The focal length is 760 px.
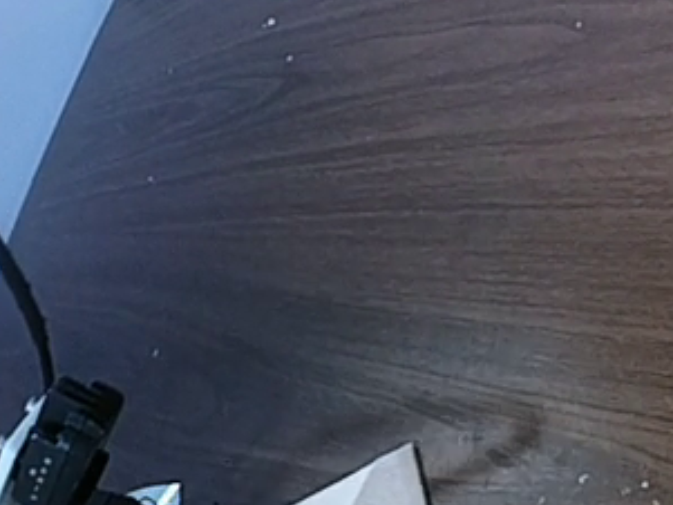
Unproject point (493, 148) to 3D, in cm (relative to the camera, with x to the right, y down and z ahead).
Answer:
(6.7, -4.5, 32.0)

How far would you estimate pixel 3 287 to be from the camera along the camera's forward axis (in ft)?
2.254

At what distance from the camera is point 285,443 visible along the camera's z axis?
0.336m

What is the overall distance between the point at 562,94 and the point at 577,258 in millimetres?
76

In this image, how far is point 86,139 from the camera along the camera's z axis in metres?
0.675

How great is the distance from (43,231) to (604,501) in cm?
57.2

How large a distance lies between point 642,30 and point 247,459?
0.854 ft

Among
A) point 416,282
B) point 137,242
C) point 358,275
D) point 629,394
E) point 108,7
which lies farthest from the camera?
point 108,7

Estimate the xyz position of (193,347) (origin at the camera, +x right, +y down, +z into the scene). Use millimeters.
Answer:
(-80, 53, 417)

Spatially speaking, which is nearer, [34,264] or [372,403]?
[372,403]

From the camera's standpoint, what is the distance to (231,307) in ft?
1.335

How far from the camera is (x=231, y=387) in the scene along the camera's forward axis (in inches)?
14.89

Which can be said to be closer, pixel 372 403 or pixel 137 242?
pixel 372 403

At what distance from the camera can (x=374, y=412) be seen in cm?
30.7

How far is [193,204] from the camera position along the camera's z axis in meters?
0.482

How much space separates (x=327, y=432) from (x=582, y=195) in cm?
14.5

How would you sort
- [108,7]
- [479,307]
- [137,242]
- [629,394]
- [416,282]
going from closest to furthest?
[629,394]
[479,307]
[416,282]
[137,242]
[108,7]

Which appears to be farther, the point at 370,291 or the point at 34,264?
the point at 34,264

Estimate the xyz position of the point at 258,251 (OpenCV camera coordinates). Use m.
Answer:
(-0.042, -0.001, 0.409)

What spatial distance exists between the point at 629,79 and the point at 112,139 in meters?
0.463

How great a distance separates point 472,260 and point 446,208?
0.105ft

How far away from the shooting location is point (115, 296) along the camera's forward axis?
508mm

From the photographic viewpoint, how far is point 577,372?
25.1 cm
